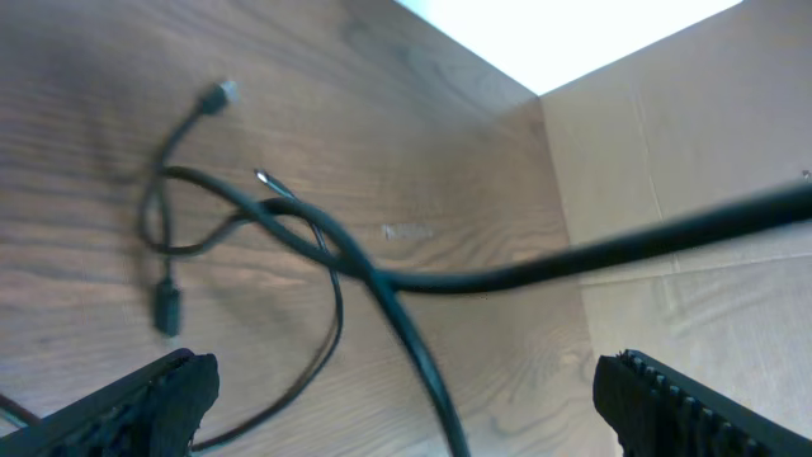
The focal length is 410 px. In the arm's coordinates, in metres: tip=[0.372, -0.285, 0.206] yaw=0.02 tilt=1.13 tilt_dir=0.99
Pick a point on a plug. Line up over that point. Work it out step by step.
Plug: pixel (168, 293)
Where the gripper would land: (105, 384)
Offset right in the image ≈ 0.020 m
Offset up in the image ≈ 0.054 m
Image right, in the arm's axes = (cos(yaw), sin(yaw)) = (cos(0.02), sin(0.02)) = (1.000, 0.020)
Image up, in the arm's axes = (-sin(yaw), cos(yaw)) = (-0.020, 1.000)
Move = offset right × image right + offset up × image up = 0.020 × (1.000, 0.020) + 0.054 × (-0.020, 1.000) = (0.019, 0.054) m
New position = tip + move = (0.372, -0.285) + (0.019, 0.054) = (0.391, -0.231) m
Length of the move = √(0.019² + 0.054²) = 0.057 m
Lined up before the move (within 0.02 m)? 0.057 ≥ 0.02, so no
